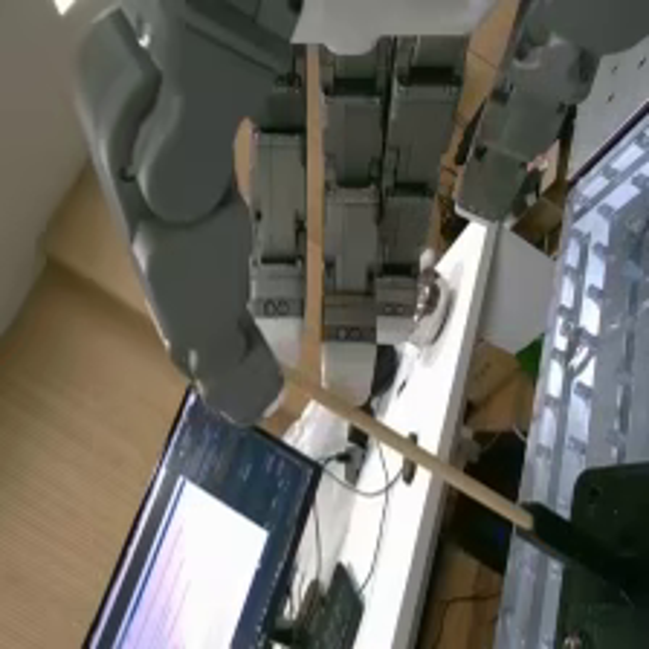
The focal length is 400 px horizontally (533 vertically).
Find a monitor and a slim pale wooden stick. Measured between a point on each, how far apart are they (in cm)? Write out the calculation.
Monitor: pixel (207, 563), depth: about 79.7 cm
Slim pale wooden stick: pixel (473, 491), depth: about 15.0 cm
Difference in the image plane: about 43.7 cm
Depth difference = 79.7 - 15.0 = 64.7 cm
Total distance = sqrt(difference in the image plane^2 + depth difference^2) = sqrt(43.7^2 + 64.7^2) = 78.1 cm
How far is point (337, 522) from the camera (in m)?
0.89
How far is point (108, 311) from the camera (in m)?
2.58
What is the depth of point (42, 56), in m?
1.99
